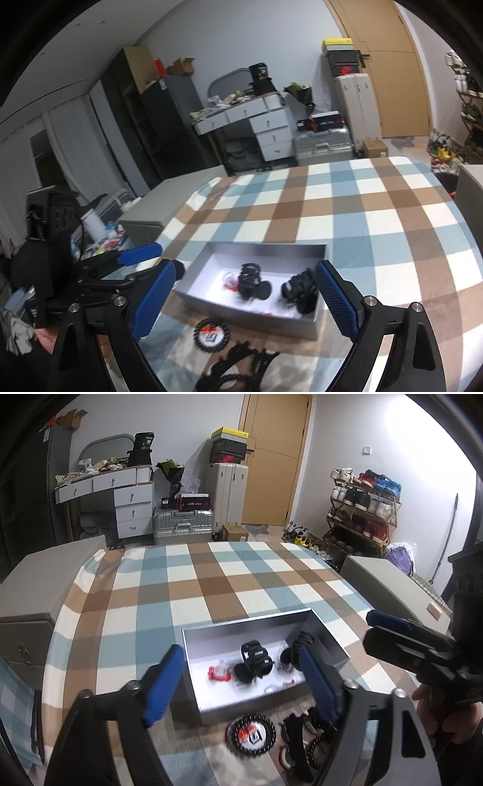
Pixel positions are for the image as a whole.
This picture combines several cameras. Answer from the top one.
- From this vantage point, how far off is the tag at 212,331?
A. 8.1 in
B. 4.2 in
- A
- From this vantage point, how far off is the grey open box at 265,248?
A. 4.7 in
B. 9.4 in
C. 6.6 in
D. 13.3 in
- B
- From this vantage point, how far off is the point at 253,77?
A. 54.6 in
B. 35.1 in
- A
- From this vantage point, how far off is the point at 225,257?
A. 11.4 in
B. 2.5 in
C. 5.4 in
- A
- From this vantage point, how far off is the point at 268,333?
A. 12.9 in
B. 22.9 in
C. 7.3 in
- C
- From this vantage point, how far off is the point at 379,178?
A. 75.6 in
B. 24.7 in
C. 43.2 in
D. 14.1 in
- D
